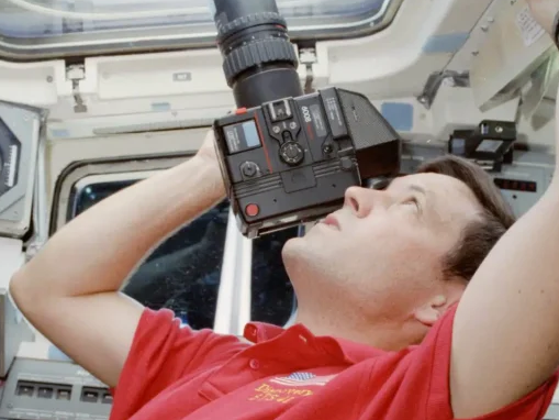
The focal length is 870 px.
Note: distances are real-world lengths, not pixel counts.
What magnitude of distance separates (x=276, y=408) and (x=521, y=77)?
1.40 metres

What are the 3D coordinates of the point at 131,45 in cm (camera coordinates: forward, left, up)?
(269, 46, 51)

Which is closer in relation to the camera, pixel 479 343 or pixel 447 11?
pixel 479 343

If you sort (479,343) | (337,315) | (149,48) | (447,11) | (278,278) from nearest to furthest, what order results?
(479,343) → (337,315) → (447,11) → (149,48) → (278,278)

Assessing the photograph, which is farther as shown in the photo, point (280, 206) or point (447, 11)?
point (447, 11)

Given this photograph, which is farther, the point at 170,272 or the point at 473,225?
the point at 170,272

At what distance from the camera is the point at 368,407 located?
1300 mm

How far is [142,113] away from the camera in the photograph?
2.87 meters

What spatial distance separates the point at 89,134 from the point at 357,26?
985 mm

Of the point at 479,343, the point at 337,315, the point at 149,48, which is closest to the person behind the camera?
the point at 479,343

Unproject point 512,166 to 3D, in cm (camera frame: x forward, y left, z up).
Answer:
(294, -78, 14)

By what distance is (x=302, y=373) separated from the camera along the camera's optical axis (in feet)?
5.30

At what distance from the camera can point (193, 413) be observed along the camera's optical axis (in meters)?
1.55

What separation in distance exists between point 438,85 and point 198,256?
1072mm

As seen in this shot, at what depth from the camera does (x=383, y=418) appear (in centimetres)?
128

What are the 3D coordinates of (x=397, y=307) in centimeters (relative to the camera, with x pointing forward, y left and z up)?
(171, -23, -19)

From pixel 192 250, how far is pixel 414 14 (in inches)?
47.5

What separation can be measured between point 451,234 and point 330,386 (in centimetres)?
50

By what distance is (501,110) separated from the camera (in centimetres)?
275

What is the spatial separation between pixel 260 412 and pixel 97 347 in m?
0.55

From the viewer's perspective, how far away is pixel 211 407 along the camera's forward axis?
1.55 metres

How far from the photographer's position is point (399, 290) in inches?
66.9

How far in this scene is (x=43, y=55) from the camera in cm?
270
